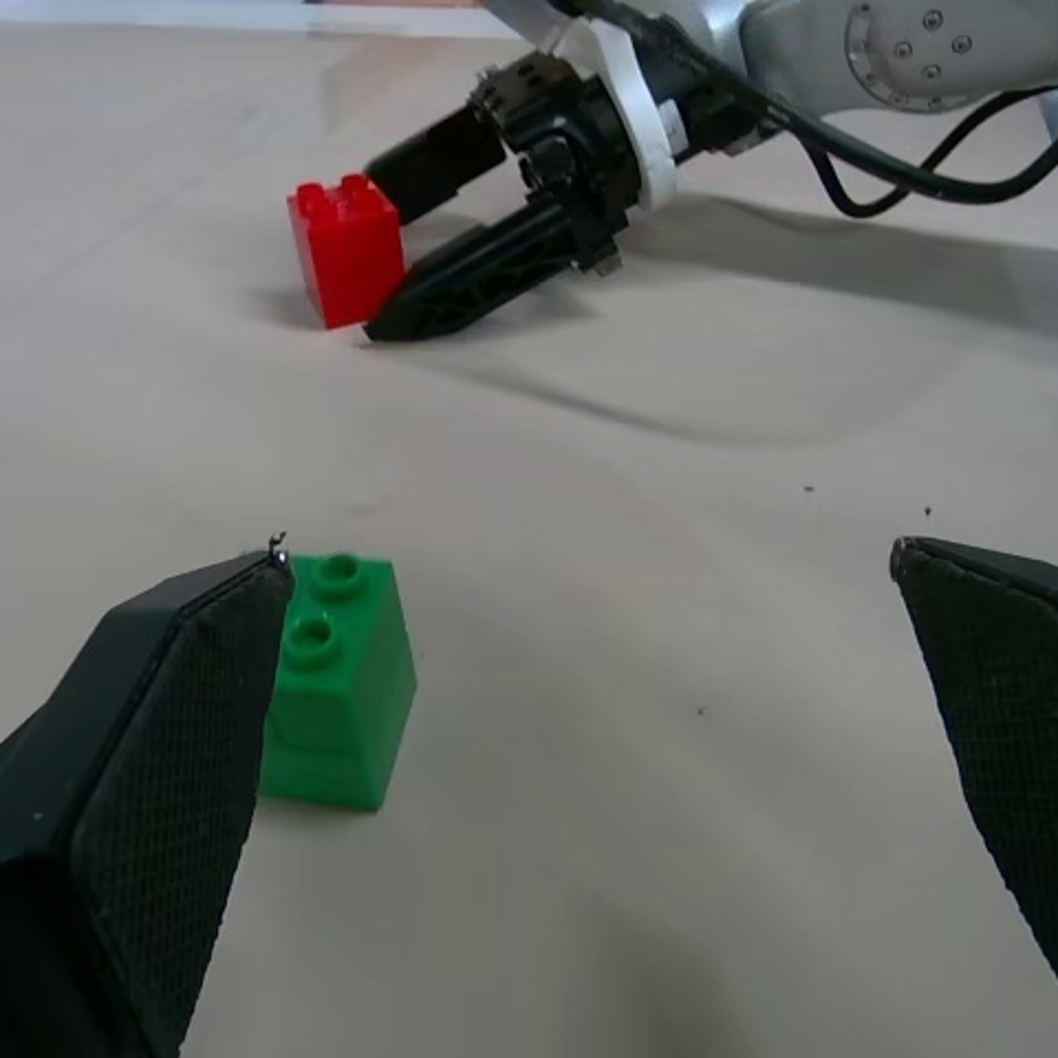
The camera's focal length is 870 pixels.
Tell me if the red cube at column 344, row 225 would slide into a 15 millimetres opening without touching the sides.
nope
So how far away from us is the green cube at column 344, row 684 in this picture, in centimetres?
I'd say 15 centimetres.
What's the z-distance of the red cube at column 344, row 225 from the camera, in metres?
0.28 metres from the camera.
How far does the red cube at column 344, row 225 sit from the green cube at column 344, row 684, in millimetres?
About 181 millimetres apart.
